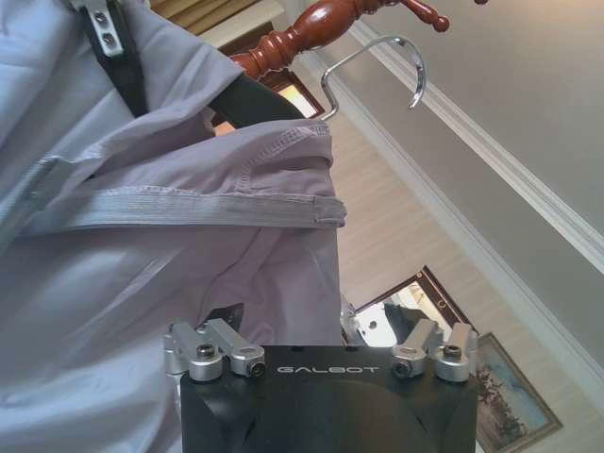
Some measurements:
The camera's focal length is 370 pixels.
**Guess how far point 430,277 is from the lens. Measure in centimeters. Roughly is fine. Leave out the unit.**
346

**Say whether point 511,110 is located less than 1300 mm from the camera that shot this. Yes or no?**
No.

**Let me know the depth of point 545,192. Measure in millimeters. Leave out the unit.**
2587

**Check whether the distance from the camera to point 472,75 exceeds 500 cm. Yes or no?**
No.

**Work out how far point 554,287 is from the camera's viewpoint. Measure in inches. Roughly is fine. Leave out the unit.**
114

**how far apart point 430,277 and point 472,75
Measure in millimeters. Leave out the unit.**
1767

